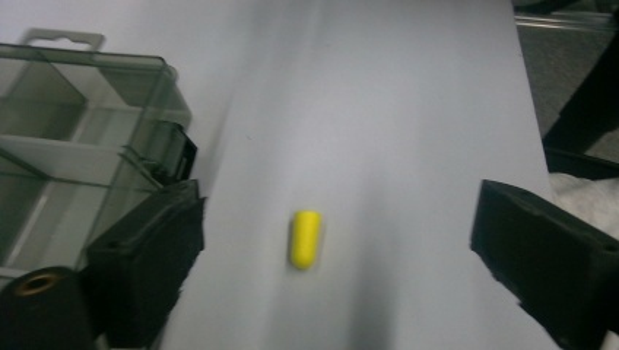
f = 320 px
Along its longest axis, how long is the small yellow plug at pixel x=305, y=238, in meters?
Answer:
0.025 meters
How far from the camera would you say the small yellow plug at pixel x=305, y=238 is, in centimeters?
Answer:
14.0 centimeters
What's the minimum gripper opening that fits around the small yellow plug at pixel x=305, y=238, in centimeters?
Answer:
1.2 centimeters
